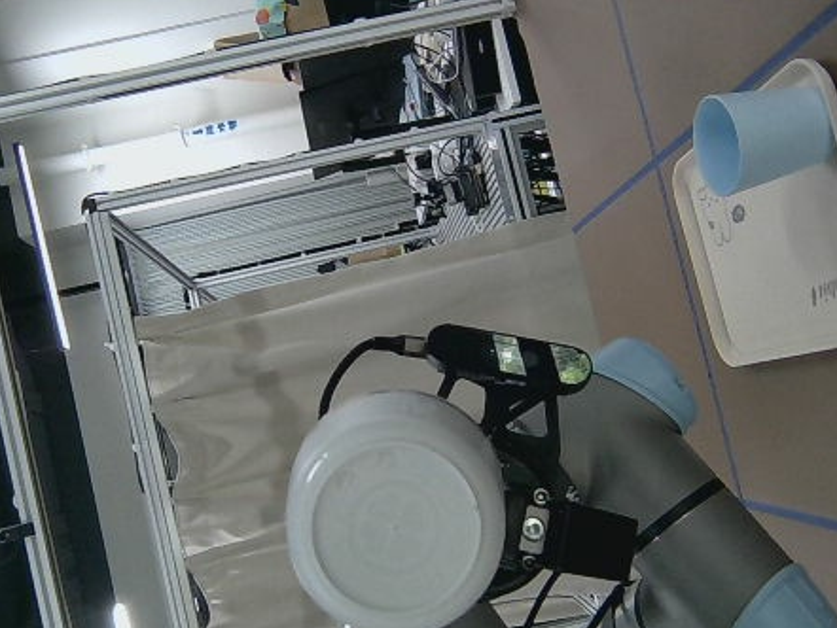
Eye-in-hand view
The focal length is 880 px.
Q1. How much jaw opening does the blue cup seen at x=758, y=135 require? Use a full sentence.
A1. The true width of the blue cup seen at x=758, y=135 is 65 mm.

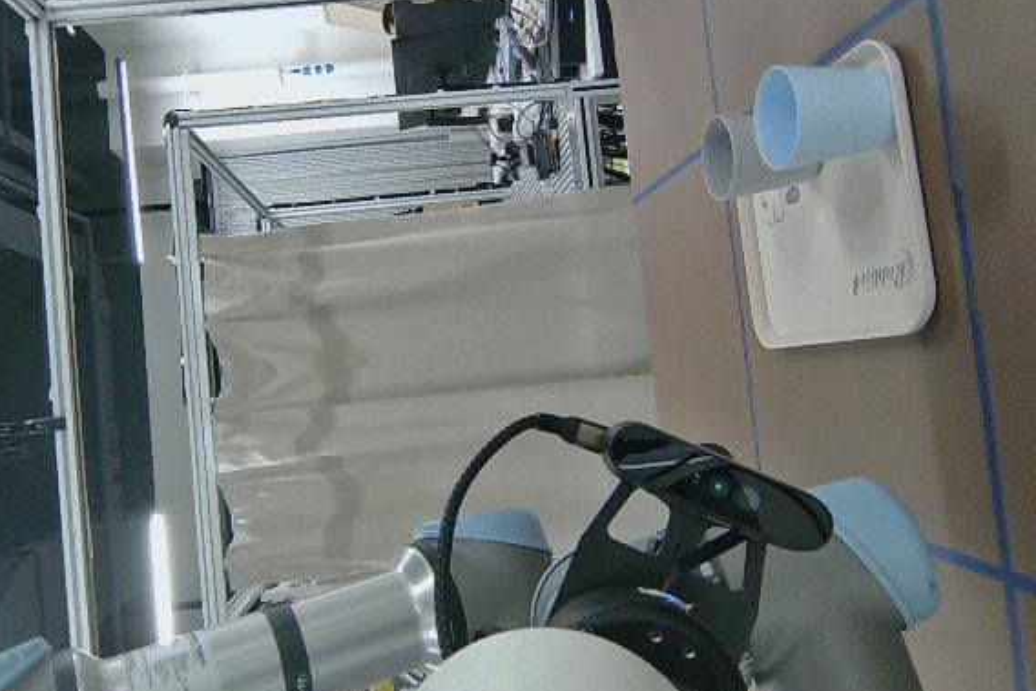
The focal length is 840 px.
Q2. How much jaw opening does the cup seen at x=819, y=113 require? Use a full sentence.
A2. The true width of the cup seen at x=819, y=113 is 65 mm.

